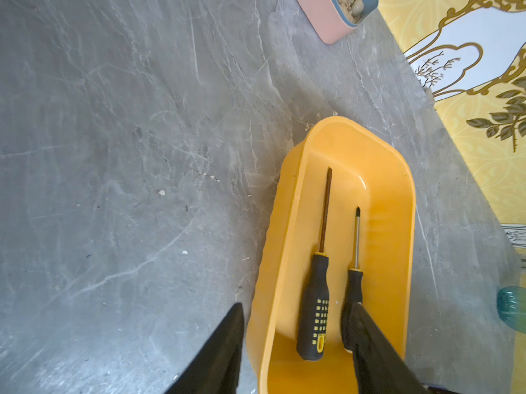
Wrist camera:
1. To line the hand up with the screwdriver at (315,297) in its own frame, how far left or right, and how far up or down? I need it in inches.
right by 0.9 inches / down by 4.3 inches
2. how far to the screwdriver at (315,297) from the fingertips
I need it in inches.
5.8 inches
